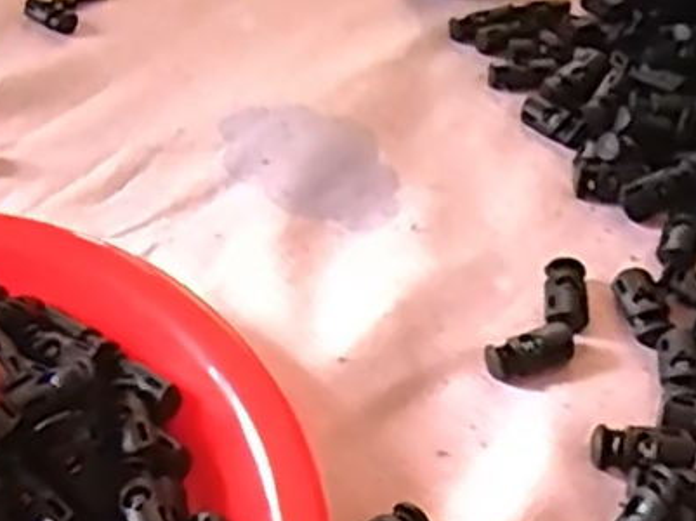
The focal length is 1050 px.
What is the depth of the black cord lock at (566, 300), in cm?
34.8
